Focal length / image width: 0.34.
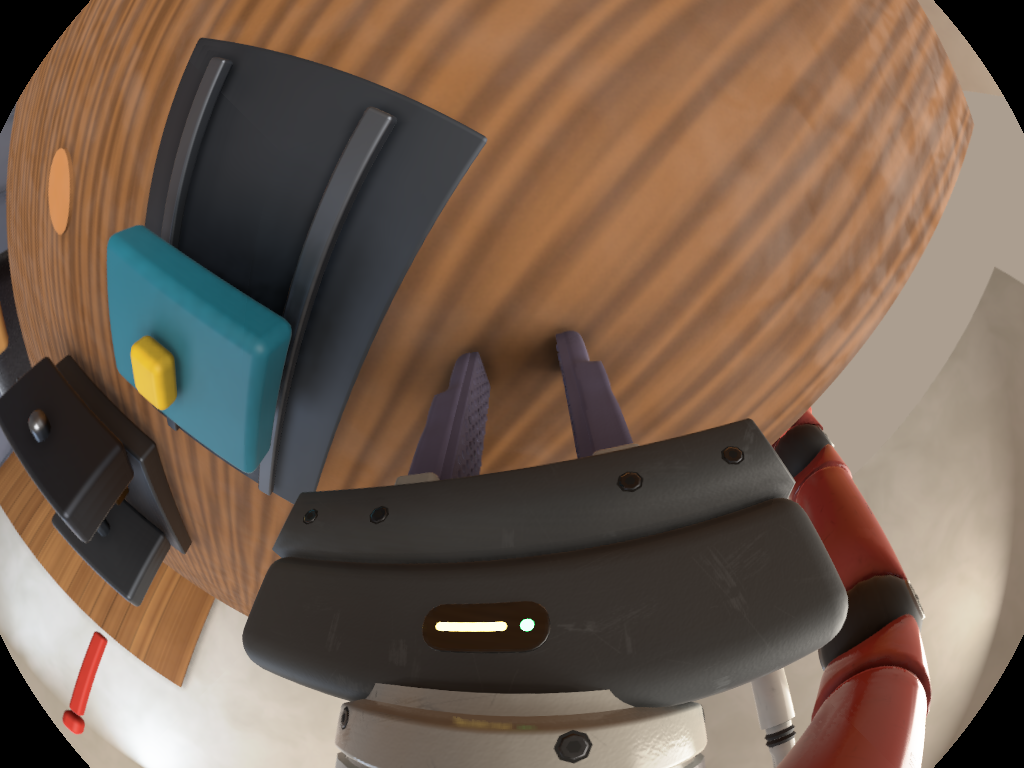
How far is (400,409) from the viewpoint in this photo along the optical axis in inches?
6.65

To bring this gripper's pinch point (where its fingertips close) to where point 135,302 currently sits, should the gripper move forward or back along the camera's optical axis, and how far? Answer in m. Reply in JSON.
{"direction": "back", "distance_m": 0.070}

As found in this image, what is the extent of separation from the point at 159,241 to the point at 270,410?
102 millimetres

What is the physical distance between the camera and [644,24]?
2.77 inches

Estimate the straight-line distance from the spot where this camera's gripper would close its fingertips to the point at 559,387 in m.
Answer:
0.02

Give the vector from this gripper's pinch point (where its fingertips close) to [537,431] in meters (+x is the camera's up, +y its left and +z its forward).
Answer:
(-0.034, -0.009, 0.022)

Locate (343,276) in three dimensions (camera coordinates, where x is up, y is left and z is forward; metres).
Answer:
(0.046, 0.072, 0.130)

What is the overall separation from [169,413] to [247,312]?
3.62 inches

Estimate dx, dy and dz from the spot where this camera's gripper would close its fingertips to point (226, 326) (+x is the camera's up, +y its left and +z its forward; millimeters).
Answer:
(11, 108, -59)

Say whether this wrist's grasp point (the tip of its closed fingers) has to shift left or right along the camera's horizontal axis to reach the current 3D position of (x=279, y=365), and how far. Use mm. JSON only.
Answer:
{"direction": "left", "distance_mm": 100}

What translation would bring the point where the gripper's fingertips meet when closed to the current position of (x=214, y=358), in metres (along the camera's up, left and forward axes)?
(0.000, 0.120, -0.054)

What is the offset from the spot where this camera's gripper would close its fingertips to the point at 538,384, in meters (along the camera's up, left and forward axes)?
(-0.010, -0.008, 0.007)

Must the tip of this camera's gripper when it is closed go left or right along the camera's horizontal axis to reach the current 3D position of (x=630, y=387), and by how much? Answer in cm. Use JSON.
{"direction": "right", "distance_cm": 5.3}

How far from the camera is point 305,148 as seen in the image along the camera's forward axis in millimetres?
98

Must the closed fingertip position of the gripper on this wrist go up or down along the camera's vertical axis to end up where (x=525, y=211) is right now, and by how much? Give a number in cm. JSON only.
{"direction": "up", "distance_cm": 5.4}

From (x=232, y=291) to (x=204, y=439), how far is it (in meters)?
0.08

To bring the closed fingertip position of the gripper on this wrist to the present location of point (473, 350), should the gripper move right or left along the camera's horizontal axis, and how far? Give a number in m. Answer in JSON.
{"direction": "left", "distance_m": 0.021}

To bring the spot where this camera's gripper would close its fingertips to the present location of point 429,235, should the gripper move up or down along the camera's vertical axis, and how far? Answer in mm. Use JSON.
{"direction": "up", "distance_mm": 48}

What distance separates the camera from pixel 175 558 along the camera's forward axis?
43.9 cm

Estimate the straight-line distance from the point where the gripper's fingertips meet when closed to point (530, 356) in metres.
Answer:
0.005
